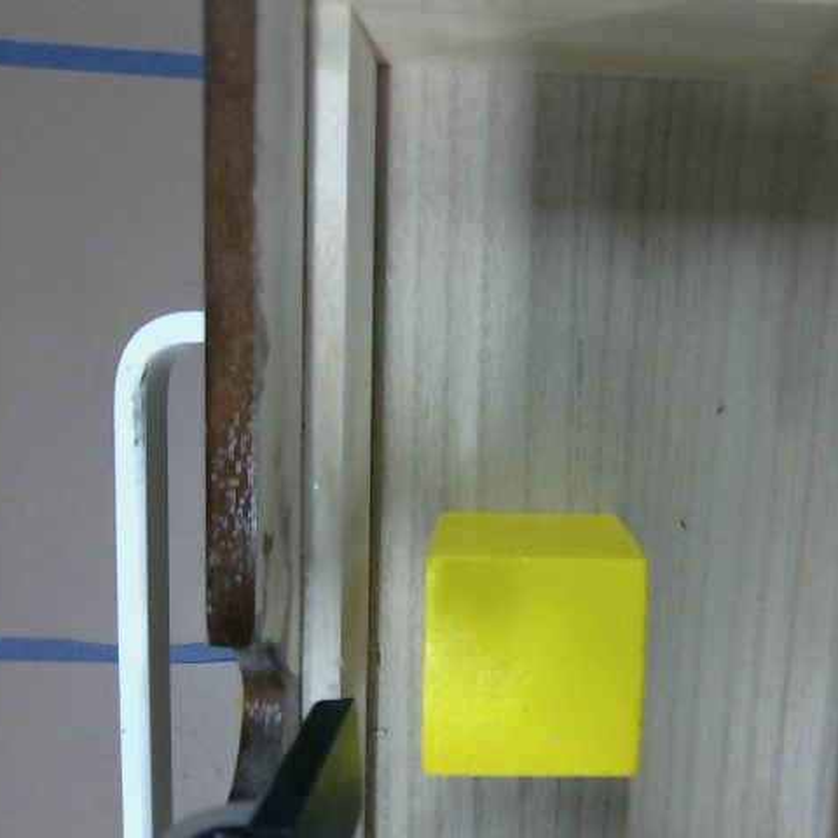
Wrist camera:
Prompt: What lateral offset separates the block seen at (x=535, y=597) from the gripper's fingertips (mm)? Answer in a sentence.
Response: With respect to the gripper tips, the lateral displacement of the block seen at (x=535, y=597) is 13mm left.

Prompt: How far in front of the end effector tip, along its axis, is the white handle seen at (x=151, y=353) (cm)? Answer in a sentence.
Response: The forward distance from the fingertips along the gripper's pointing direction to the white handle seen at (x=151, y=353) is 2.5cm.

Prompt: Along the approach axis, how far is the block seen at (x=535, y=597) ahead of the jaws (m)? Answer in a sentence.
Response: In the gripper's forward direction, the gap from the tips to the block seen at (x=535, y=597) measures 0.012m.

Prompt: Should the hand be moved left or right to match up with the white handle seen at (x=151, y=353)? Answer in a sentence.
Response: With the gripper as reference, the white handle seen at (x=151, y=353) sits to the left.

